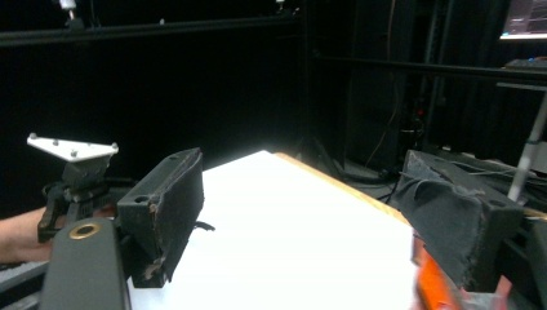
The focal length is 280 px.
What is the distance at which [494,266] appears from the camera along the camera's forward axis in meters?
0.069

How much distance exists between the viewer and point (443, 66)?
100.8cm

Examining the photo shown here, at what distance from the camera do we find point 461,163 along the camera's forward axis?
190.8cm

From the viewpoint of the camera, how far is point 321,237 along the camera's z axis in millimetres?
493

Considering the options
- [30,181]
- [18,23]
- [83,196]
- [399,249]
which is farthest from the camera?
[30,181]

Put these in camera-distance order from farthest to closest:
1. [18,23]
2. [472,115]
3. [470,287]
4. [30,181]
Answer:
[472,115] → [30,181] → [18,23] → [470,287]

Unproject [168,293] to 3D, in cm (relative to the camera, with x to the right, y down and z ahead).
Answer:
(-15.2, 20.3, 40.7)

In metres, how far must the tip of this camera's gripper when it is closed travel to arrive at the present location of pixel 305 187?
0.535

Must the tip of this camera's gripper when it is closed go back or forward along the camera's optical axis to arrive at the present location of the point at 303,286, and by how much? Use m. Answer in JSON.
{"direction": "forward", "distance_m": 0.292}

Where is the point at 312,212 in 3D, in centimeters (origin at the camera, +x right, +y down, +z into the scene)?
(7.9, 11.5, 55.7)

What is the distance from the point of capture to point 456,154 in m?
2.049

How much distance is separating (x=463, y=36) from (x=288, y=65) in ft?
3.892

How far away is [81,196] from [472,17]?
7.281 feet

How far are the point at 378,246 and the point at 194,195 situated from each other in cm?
44.8

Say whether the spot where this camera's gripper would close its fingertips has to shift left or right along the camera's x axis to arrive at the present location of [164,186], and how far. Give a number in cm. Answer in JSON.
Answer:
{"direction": "left", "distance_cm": 3.7}

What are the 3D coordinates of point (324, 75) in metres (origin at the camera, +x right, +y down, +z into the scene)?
(0.295, -0.450, 1.602)

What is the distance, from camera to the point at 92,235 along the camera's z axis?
60 millimetres

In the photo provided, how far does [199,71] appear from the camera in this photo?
131.3 cm

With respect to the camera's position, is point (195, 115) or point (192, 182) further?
point (195, 115)

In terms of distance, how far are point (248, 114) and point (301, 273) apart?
3.993ft

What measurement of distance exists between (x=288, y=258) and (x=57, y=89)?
108.6 cm

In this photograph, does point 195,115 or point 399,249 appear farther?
point 195,115

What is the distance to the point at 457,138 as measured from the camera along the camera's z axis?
6.655ft

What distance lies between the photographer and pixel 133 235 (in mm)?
67

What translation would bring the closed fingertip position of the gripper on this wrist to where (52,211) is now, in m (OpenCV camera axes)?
(-0.252, 0.056, 0.195)

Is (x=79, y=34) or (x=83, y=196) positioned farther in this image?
(x=79, y=34)

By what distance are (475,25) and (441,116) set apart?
0.618 m
